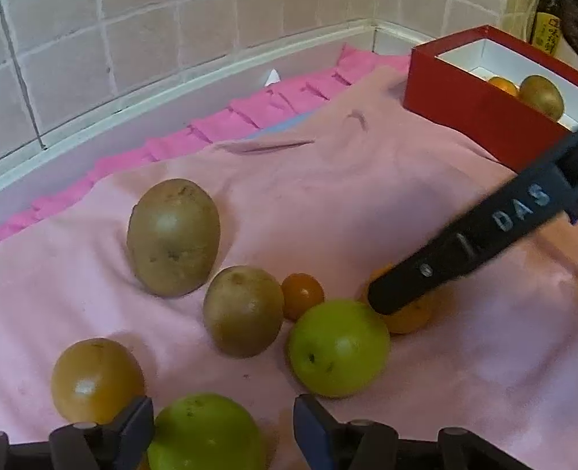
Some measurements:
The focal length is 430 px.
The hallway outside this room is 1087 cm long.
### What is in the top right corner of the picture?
It is a red box with a white inside, holding a few round items.

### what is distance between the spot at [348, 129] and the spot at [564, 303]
about 21.6 centimetres

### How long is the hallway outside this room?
The hallway is 1087 cm long.

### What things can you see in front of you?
Round fruit-like items, a pink cloth, a box, tiles and black gripper parts

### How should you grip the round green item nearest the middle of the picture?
Gently, without squeezing hard

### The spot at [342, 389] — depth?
about 18.4 centimetres

